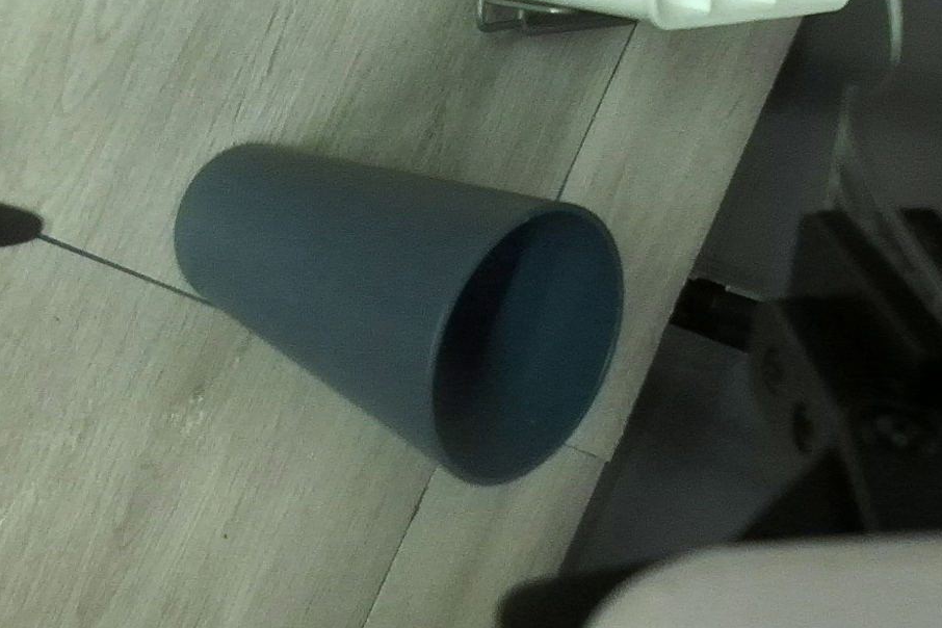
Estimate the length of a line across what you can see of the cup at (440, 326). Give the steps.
Physical size ≈ 15.6 cm
Edge pixels: (183, 274), (608, 361)
Size in the image = √((608 − 183)² + (361 − 274)²) = 434 px
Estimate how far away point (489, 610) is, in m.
0.64
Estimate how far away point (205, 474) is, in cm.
45.5
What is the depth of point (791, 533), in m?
0.10
